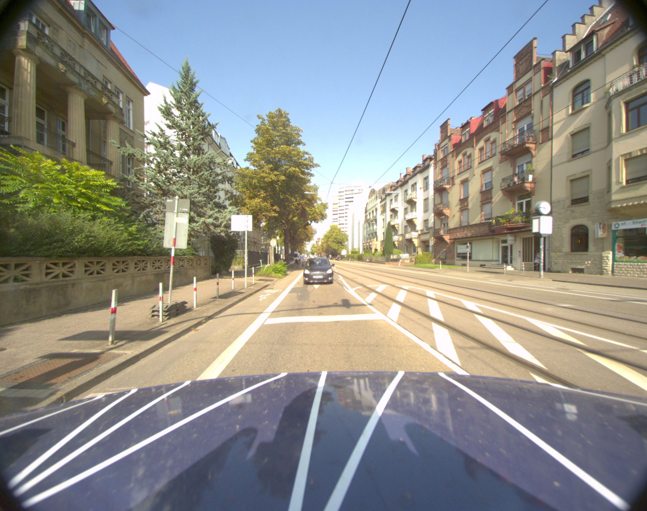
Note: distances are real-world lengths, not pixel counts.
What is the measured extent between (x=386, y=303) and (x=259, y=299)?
5.05m

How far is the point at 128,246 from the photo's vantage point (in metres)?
8.24

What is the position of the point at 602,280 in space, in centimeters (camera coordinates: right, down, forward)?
(1646, 133, 1345)

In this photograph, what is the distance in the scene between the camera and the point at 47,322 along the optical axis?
530cm

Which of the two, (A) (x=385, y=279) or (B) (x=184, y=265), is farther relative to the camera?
(A) (x=385, y=279)

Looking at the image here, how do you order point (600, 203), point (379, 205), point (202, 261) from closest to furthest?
point (202, 261)
point (600, 203)
point (379, 205)

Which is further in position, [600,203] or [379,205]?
[379,205]

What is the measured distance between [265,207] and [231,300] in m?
9.77

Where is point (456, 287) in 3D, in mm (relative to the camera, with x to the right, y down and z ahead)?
(6614, 1475, 11431)

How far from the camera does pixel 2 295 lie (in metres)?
4.55

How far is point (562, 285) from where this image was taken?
1316cm

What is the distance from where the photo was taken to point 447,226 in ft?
106

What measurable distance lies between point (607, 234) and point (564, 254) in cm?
279

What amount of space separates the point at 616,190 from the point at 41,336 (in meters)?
25.7

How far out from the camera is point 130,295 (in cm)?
789

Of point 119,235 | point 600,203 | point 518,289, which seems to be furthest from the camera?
point 600,203

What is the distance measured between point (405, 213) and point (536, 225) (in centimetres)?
3090

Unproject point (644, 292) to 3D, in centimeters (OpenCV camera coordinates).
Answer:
(1474, 157, 1048)

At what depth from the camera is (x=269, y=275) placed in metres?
17.1

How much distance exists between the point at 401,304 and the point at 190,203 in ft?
34.9

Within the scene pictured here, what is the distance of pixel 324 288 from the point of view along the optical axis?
1148 cm

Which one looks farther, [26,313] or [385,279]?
[385,279]

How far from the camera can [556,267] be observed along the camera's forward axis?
18023mm
